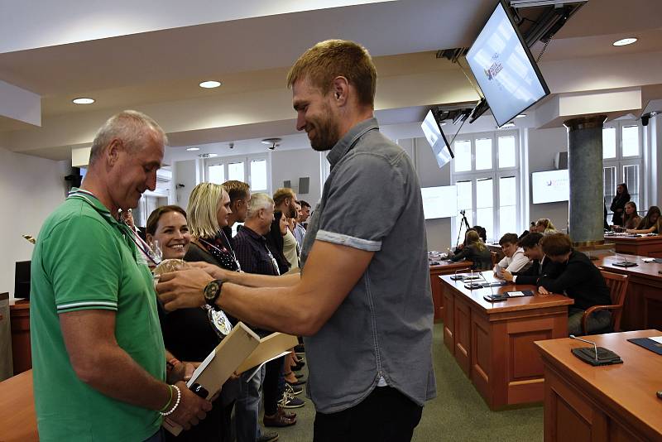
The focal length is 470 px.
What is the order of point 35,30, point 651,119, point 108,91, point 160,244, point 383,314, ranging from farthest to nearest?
point 651,119 > point 108,91 > point 35,30 > point 160,244 > point 383,314

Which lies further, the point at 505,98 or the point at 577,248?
the point at 577,248

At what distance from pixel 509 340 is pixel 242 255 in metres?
2.05

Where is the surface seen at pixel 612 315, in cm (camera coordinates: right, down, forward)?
(231, 78, 390)

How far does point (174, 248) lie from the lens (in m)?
2.43

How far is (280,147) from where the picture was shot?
1162cm

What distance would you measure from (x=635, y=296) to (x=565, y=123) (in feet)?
7.87

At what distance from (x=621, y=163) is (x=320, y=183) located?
793cm

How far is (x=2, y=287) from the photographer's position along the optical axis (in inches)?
252

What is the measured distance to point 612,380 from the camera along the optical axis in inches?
71.8

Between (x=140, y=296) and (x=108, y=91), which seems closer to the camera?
(x=140, y=296)

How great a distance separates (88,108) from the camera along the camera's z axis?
646 cm

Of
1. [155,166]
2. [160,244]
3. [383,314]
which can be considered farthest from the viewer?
[160,244]

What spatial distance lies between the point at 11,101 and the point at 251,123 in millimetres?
2726

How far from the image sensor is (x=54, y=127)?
6.55 metres

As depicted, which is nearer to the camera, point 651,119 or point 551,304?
point 551,304

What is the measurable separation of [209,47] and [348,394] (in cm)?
314

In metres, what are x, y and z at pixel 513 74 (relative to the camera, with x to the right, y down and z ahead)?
(1.27, -1.02, 3.30)

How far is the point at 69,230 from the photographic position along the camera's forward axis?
111cm

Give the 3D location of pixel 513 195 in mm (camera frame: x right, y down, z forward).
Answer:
(4959, -686, 12898)

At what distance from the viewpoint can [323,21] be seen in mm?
3189

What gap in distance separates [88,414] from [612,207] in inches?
478

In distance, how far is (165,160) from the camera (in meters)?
8.44
